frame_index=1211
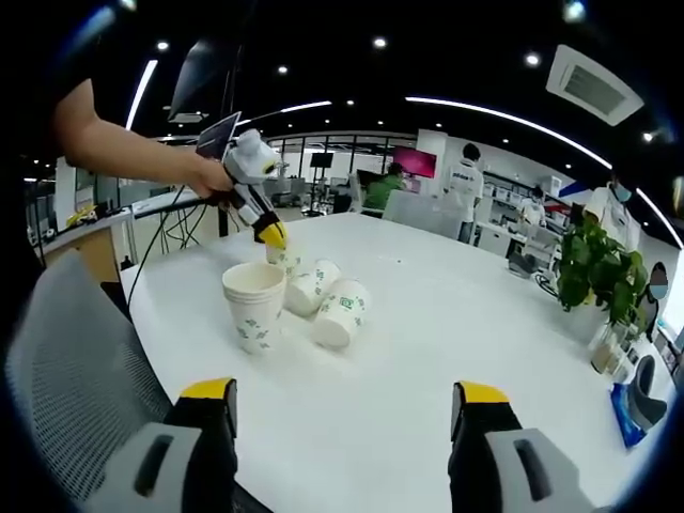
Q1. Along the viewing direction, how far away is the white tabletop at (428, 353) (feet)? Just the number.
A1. 1.0

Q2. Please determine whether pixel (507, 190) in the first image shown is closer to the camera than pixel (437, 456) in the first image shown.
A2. no

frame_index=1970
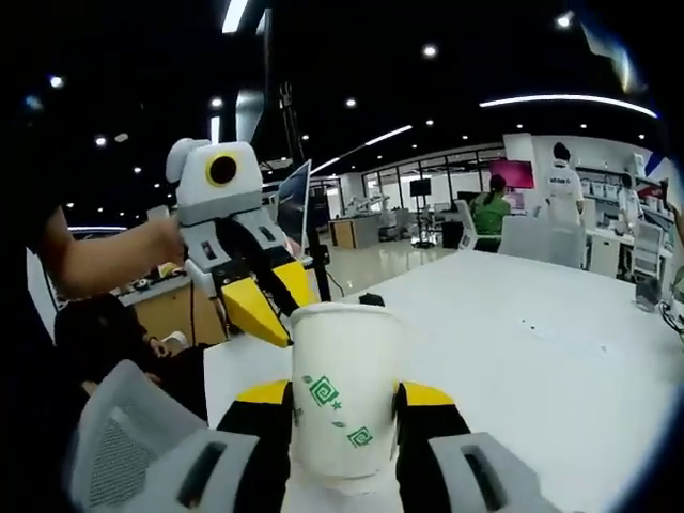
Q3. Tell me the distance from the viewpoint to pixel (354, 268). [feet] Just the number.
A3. 11.6

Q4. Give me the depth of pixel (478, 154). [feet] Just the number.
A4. 13.0

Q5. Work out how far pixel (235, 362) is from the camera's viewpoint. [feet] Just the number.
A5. 1.4

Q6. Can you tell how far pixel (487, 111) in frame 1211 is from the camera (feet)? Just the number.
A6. 7.1

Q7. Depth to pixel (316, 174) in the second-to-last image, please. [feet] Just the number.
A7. 16.4

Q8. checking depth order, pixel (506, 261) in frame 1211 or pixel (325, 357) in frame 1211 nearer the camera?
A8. pixel (325, 357) in frame 1211

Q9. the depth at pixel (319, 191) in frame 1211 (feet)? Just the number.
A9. 16.7

